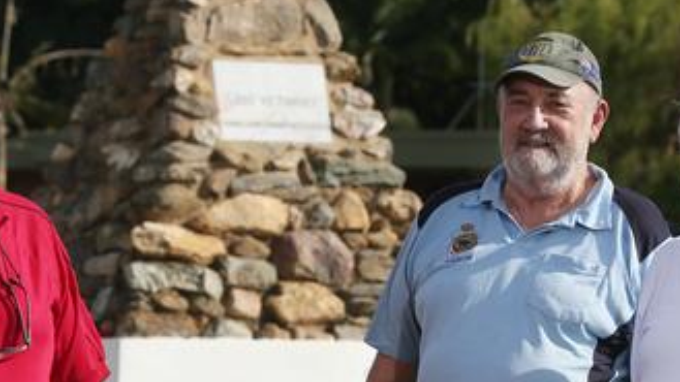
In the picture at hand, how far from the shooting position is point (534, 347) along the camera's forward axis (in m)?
4.47

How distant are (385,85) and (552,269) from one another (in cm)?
3465

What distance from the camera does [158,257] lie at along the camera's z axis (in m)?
9.56

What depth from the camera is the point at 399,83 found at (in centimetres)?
4146

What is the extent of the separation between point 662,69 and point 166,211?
27.2 m

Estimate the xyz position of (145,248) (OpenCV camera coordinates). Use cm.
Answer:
(-84, 25, 952)

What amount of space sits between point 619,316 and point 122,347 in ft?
12.7

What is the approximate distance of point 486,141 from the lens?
3208 centimetres

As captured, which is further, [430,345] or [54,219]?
[54,219]

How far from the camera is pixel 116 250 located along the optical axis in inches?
384

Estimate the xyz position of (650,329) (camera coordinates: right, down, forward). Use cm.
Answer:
(60, 27, 429)

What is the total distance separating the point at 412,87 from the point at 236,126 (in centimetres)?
3150

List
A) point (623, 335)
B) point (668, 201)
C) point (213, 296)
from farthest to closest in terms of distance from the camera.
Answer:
point (668, 201)
point (213, 296)
point (623, 335)

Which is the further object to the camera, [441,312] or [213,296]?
[213,296]

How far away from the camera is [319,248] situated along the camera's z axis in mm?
9904

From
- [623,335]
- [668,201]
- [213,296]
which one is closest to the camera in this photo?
[623,335]

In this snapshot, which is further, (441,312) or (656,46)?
(656,46)

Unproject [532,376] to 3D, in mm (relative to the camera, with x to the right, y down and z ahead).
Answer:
(387, 375, 4453)

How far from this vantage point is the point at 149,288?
9.49m

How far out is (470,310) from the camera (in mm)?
4523

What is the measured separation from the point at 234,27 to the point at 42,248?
5.24 metres

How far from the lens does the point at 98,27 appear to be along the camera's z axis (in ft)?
137

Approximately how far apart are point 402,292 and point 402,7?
110 feet
